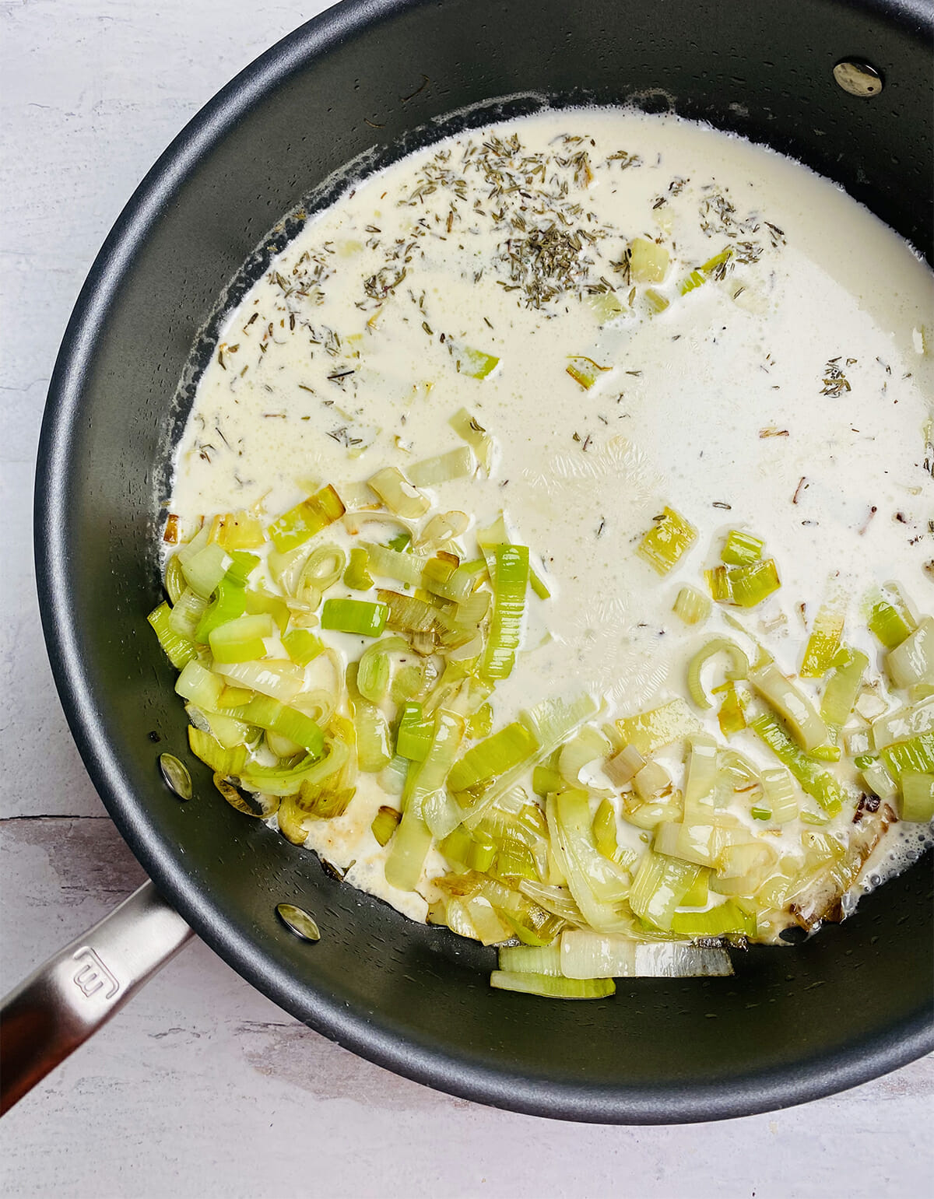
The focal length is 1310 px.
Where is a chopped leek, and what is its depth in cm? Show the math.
Pixel: (506, 611)
Edges: (496, 678), (514, 545)
Size in the image = sqrt((514 - 496)^2 + (678 - 545)^2) = 134 px
Actual size: about 3.3 cm
Distance = focal length * actual size / size in the image = 1310 * 3.3 / 134 = 32.3 cm
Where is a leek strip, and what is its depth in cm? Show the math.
Pixel: (637, 958)
Edges: (561, 952), (732, 964)
Size in the image = sqrt((732 - 561)^2 + (964 - 952)^2) = 171 px
Actual size: about 4.2 cm
Distance = focal length * actual size / size in the image = 1310 * 4.2 / 171 = 32.2 cm
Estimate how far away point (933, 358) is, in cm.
33.3
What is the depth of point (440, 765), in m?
0.320
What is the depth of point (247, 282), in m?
0.338
